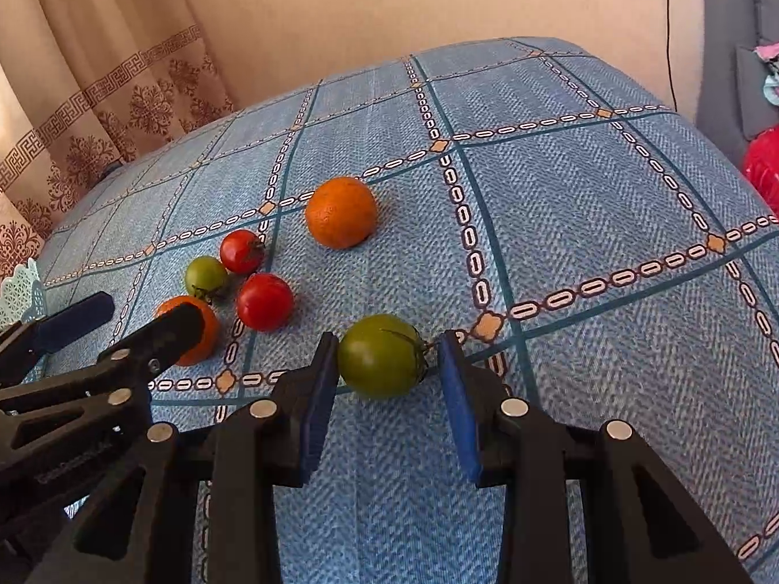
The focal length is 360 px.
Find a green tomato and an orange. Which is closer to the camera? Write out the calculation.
Green tomato: at (380, 353), depth ≈ 10.7 cm
Orange: at (342, 212), depth ≈ 17.2 cm
Depths: 10.7 < 17.2
Closer to the camera: green tomato
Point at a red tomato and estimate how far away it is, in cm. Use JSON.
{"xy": [265, 298], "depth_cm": 15.6}
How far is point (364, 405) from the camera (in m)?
0.13
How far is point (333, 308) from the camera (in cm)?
16.4
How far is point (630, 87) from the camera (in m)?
0.22
